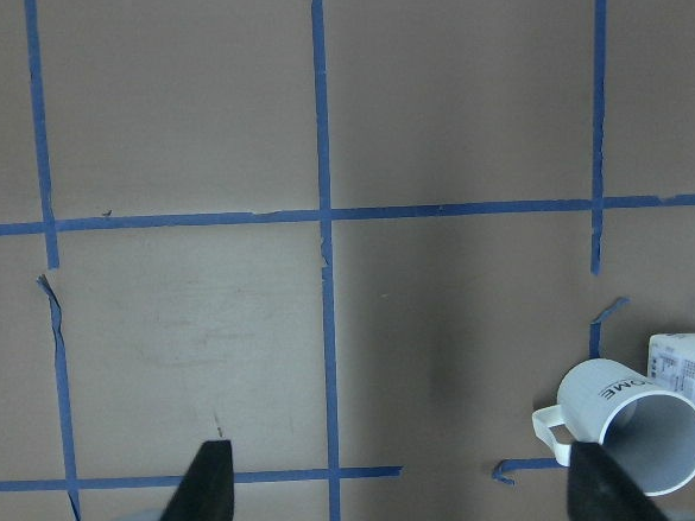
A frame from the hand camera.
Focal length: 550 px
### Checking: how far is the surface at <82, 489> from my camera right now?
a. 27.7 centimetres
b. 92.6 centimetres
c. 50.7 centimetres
c

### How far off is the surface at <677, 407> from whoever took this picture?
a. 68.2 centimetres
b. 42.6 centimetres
b

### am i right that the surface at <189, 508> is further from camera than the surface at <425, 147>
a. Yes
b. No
b

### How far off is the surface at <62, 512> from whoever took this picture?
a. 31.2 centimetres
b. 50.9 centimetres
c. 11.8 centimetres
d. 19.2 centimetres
b

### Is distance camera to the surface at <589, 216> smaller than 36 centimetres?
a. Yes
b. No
b

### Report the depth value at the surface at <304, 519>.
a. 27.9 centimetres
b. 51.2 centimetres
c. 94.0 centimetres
b

